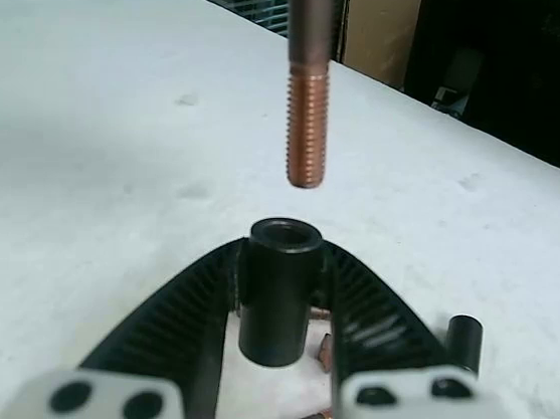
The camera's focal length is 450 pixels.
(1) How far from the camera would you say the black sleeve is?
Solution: ~0.122 m.
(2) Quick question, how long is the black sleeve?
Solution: ~0.043 m.
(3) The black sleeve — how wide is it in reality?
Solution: ~0.020 m.
